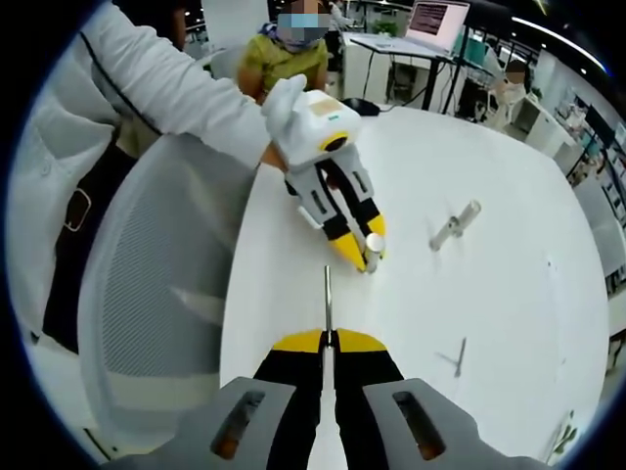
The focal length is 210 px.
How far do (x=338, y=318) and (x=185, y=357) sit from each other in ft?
0.651

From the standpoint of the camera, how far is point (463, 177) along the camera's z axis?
32.5cm

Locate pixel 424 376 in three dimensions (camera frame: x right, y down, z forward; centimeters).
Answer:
(11.6, 15.8, 17.8)

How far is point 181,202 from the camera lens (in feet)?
0.772

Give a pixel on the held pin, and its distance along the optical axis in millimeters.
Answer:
[373,251], 190 millimeters

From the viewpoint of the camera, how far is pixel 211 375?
0.196 meters

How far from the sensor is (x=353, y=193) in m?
0.215

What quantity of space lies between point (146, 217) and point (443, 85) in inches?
83.45

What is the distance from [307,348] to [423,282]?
20.2 cm

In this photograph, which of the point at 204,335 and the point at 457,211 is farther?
the point at 457,211

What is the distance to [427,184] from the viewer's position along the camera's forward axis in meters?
0.314

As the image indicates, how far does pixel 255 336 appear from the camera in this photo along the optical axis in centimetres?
21.1

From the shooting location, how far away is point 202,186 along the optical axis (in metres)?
0.267

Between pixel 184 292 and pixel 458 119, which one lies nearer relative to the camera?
pixel 184 292

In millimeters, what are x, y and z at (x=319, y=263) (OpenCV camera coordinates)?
(-4, 31, 253)

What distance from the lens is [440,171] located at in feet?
1.088

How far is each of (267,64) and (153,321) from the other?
3.011ft

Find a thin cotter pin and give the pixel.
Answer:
(328, 298)

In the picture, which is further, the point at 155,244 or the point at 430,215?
the point at 430,215
